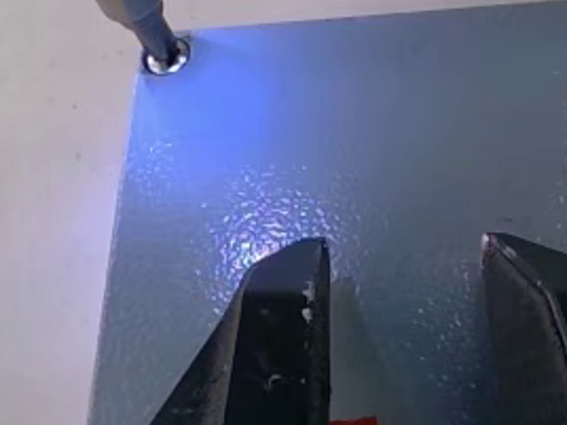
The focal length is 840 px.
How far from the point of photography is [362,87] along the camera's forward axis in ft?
0.385

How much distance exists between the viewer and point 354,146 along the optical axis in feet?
0.371

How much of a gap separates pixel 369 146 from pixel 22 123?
0.124m

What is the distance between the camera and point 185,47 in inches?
5.01

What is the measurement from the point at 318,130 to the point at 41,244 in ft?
0.328

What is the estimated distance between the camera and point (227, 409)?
6.6cm

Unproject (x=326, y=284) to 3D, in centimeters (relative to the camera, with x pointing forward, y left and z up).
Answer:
(8.9, -0.5, -0.8)

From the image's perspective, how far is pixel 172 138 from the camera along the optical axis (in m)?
0.120

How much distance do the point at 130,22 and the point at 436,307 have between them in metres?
0.064

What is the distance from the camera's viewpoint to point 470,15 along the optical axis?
0.395 ft

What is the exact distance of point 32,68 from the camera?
218 mm

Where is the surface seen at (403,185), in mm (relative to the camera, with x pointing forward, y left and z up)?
(109, -16, 4)

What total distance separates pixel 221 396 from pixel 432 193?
0.162 ft

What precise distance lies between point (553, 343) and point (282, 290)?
0.081ft

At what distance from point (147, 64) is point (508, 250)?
0.213 feet

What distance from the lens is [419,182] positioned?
0.109 meters

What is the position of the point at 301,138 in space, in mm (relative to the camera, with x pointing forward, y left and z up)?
(115, -3, 10)

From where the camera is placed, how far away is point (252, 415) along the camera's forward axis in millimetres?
66
